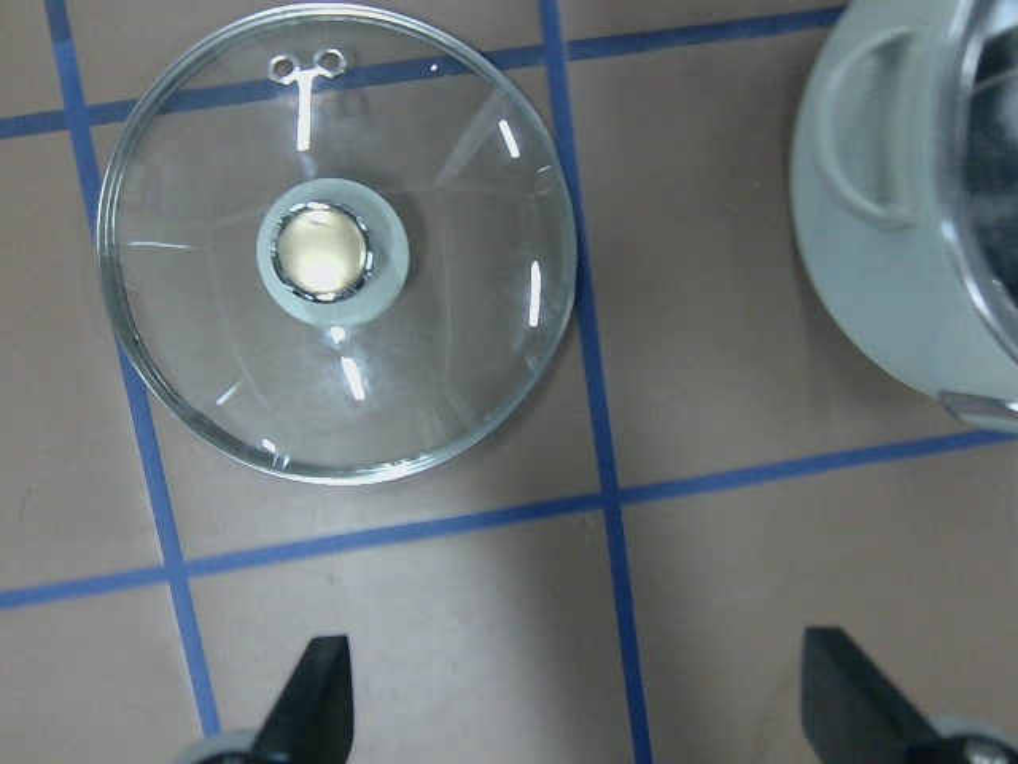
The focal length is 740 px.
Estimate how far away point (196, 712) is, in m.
0.41
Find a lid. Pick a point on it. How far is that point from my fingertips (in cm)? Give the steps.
Where the fingertips would meet: pixel (570, 649), depth: about 16.0 cm
Lid: pixel (338, 234), depth: about 32.0 cm
Ahead = object depth - fingertip depth = 32.0 - 16.0 = 16.0 cm
Right of the fingertips: about -8.9 cm
Down from the fingertips: about -12.2 cm
Total distance = sqrt(ahead^2 + right^2 + down^2) = sqrt(16.0^2 + (-8.9)^2 + (-12.2)^2) = 22.0 cm
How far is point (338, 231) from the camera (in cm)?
32.0
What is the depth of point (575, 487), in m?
0.41
